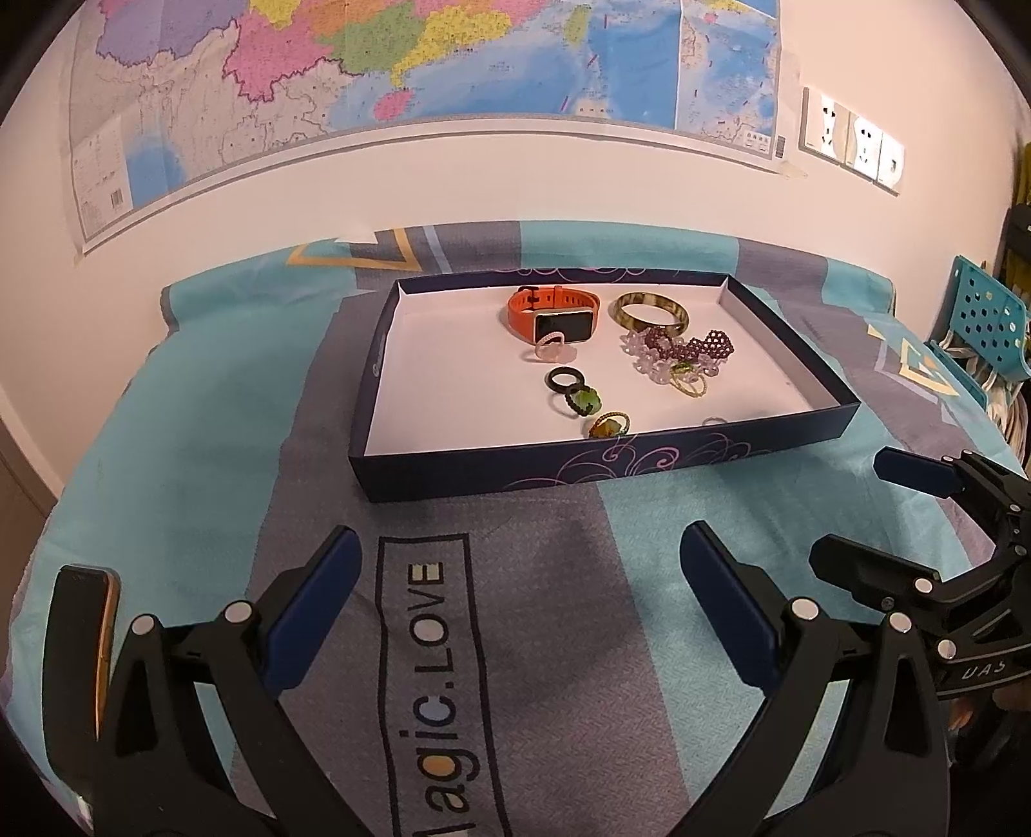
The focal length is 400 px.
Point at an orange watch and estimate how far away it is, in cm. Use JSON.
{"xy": [539, 312], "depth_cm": 25.3}
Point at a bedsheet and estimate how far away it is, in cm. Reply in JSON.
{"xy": [596, 696], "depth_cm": 11.5}
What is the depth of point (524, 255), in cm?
36.8
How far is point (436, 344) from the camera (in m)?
0.268
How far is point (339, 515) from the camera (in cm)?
16.9
